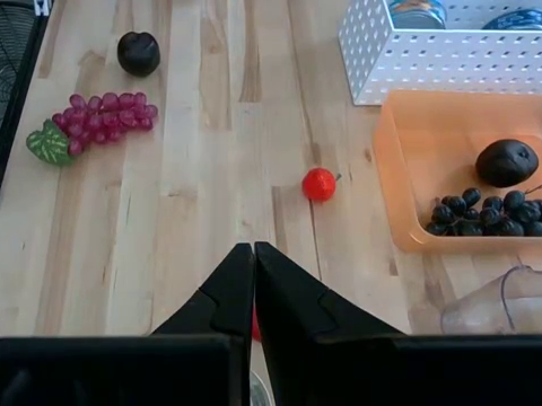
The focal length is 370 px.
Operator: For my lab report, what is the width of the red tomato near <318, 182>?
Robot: Roughly 36 mm
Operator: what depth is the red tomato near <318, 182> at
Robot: Roughly 407 mm
